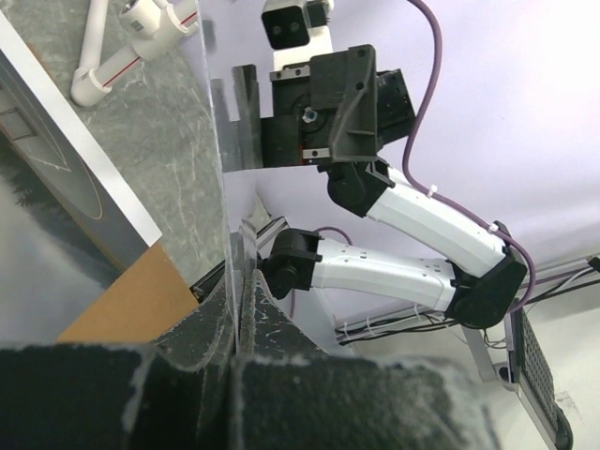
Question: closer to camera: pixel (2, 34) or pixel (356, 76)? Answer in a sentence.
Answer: In the comparison between pixel (2, 34) and pixel (356, 76), the closer to the camera is pixel (356, 76).

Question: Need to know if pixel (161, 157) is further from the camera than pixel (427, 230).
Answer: yep

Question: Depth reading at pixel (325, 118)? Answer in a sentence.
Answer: By my estimate, pixel (325, 118) is 0.387 metres from the camera.

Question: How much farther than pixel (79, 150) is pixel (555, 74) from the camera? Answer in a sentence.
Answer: Relative to the camera, pixel (555, 74) is deeper than pixel (79, 150) by 0.226 metres.

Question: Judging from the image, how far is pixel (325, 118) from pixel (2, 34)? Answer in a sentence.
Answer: The distance separating pixel (325, 118) and pixel (2, 34) is roughly 0.387 metres.

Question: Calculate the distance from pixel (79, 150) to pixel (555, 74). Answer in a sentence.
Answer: From pixel (79, 150) to pixel (555, 74) it is 0.732 metres.

